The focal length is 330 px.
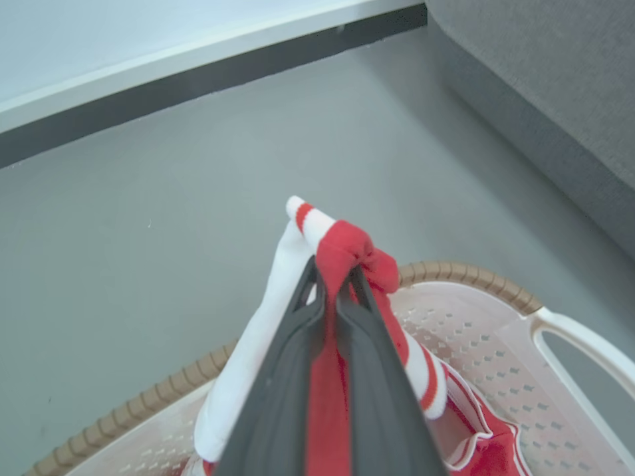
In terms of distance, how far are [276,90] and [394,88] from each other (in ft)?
0.548

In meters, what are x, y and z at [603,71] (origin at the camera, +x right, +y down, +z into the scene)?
(0.227, -0.133, 0.241)

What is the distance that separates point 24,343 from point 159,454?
0.196m

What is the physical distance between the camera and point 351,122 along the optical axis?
0.428 meters

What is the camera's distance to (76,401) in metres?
0.265

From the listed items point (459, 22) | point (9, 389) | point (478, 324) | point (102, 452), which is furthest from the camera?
point (459, 22)

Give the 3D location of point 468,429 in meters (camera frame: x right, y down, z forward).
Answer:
(0.111, 0.140, 0.222)

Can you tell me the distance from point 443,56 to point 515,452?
0.408 metres

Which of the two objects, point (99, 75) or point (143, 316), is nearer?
point (143, 316)

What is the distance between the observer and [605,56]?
0.776ft

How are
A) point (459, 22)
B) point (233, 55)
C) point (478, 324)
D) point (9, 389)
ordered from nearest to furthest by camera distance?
point (478, 324) → point (9, 389) → point (459, 22) → point (233, 55)

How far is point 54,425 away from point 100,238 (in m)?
0.173

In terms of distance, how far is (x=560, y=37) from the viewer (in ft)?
0.849

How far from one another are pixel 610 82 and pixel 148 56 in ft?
1.475

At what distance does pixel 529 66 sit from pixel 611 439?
1.002 ft

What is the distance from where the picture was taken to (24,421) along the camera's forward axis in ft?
0.835

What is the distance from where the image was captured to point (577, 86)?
0.262 m

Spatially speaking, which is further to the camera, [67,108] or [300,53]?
[300,53]

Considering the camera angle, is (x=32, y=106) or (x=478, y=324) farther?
(x=32, y=106)

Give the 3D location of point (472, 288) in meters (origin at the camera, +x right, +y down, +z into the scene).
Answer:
(0.092, 0.029, 0.184)

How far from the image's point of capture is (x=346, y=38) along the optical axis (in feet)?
1.577

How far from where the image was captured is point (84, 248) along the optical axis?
1.075ft

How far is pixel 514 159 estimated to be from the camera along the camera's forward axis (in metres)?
0.406
